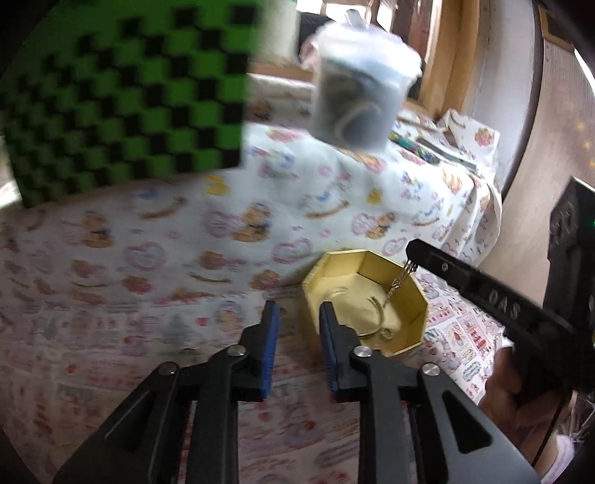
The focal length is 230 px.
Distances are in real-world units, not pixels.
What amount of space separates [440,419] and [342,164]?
0.546 feet

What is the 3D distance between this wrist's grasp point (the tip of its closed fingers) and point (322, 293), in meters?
0.112

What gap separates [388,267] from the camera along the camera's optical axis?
0.240 meters

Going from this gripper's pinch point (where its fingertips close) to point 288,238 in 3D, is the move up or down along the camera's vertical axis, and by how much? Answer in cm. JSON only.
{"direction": "up", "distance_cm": 4.4}

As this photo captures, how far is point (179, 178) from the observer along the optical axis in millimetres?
130

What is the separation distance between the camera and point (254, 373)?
0.227 feet

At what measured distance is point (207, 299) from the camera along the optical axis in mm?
214

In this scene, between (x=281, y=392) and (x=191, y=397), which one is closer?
(x=191, y=397)

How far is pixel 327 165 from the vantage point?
161mm

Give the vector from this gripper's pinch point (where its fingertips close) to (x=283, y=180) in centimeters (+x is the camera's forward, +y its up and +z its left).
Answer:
(2.8, 8.3, 0.9)

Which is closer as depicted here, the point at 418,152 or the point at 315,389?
the point at 315,389

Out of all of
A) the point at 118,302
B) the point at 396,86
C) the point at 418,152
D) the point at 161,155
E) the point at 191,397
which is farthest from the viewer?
the point at 418,152

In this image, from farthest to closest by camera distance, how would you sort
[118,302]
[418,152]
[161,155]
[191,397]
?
[418,152] > [118,302] > [161,155] > [191,397]

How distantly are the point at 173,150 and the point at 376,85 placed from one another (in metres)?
0.152

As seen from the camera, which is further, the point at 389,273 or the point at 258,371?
the point at 389,273

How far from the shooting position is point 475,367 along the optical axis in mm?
180

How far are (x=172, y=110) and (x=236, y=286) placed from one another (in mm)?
174

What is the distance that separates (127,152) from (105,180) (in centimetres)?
2.3

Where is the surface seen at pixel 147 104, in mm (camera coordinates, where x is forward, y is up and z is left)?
(76, 69, 71)

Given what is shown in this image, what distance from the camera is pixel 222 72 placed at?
3.10 inches

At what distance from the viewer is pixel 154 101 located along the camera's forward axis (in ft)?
0.251

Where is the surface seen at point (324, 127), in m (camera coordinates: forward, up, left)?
(0.175, 0.104, -0.024)

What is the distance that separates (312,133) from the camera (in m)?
0.189

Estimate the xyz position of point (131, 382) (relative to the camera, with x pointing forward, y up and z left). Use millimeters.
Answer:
(131, -114, 140)

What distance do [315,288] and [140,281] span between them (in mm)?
180

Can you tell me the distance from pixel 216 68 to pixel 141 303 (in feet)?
0.714

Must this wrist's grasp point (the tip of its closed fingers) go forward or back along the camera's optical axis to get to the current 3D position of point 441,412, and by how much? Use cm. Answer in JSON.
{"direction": "back", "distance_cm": 8.9}
